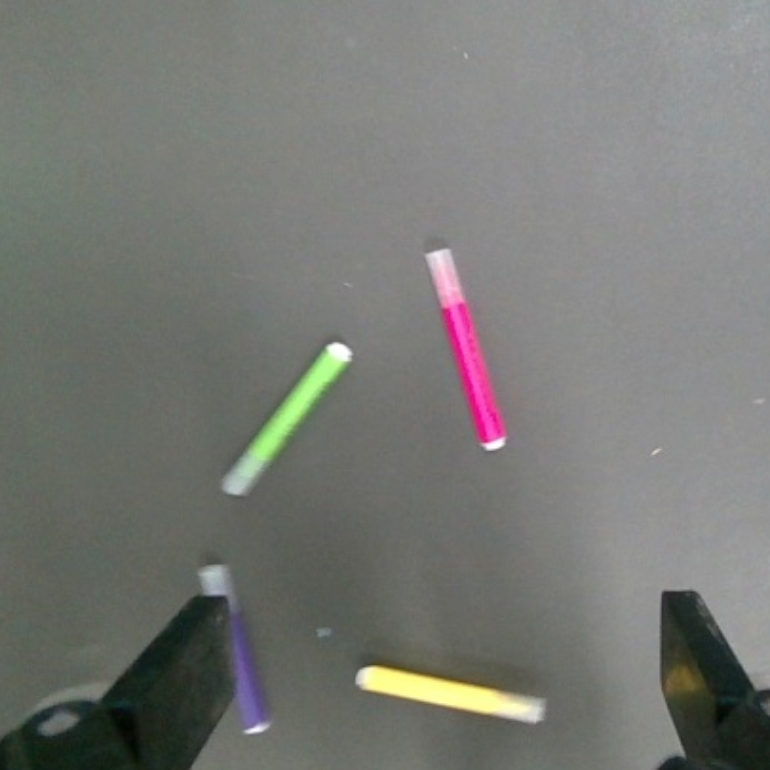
<question>What's the approach distance from the fingertips to the pink marker? (in inches)</question>
<answer>12.4 in</answer>
<question>Teleop question: on the wrist feed, do I drive up or down to aim at the pink marker?</question>
<answer>up</answer>
